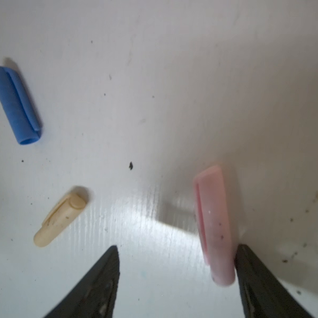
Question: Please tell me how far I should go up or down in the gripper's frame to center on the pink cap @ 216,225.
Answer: up 1.1 cm

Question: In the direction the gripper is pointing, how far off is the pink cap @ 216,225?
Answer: 0.9 cm

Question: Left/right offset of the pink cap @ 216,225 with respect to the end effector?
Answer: right 2.2 cm

